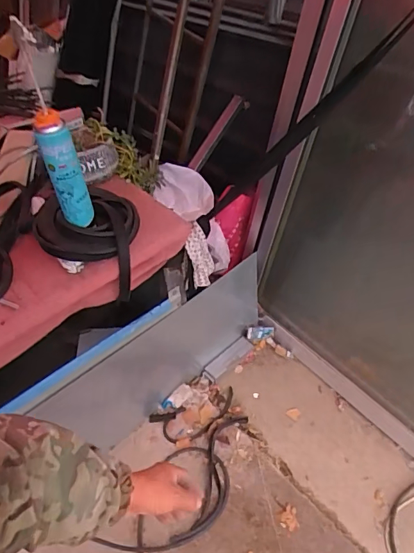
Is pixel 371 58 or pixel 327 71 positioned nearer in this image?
pixel 371 58

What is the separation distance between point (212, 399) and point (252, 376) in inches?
6.76

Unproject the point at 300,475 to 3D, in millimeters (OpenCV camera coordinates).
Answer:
(292, 616, 1362)

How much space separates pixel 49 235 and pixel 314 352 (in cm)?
105.7

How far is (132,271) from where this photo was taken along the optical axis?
1.048m

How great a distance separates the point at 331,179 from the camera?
1.673 m

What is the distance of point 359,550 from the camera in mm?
1203

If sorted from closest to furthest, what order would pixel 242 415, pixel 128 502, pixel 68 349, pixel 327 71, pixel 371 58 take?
1. pixel 128 502
2. pixel 371 58
3. pixel 327 71
4. pixel 242 415
5. pixel 68 349

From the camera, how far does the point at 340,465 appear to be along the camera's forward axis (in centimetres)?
137.1

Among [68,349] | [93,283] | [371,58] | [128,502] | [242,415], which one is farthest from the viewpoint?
[68,349]

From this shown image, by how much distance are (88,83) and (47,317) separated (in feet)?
4.817

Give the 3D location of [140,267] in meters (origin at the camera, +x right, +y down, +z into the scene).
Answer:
(-0.159, -0.021, 1.049)

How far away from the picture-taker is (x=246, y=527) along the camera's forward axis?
4.055 feet

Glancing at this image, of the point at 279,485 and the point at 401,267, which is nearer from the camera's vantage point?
the point at 279,485

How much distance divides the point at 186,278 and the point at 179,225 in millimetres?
255

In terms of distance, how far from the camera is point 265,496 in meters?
1.296

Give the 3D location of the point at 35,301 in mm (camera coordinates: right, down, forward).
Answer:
(-360, 53, 920)

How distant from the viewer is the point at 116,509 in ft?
1.606

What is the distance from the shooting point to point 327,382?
1550mm

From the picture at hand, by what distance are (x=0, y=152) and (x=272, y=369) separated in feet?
3.714

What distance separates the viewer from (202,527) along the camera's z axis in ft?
4.063

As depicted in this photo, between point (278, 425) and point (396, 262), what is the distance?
0.817 metres

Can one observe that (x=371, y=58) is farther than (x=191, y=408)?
No
